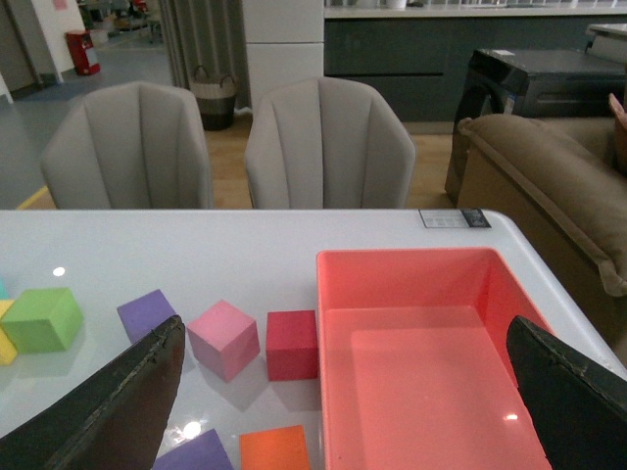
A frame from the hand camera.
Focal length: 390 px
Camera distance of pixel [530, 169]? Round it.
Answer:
121cm
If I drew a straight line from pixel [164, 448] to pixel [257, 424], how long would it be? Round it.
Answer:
10cm
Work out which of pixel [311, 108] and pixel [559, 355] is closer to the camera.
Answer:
pixel [559, 355]
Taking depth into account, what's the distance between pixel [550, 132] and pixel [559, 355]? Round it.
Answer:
156cm
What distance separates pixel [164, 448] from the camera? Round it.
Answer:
42cm
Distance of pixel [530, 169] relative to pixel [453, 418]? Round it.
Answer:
102cm
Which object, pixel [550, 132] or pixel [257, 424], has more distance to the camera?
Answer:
pixel [550, 132]
